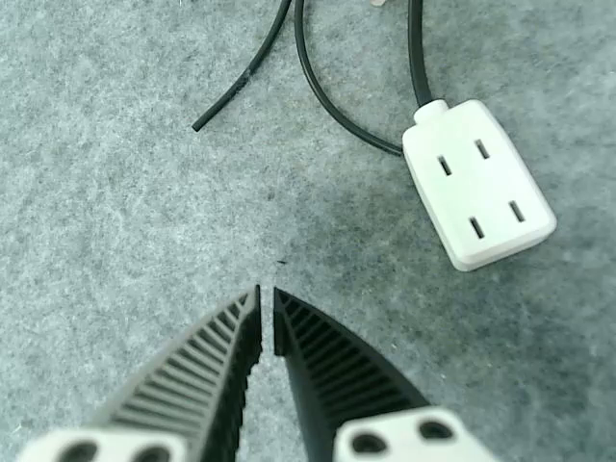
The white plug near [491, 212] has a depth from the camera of 13 cm.
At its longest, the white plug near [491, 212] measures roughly 6 cm.
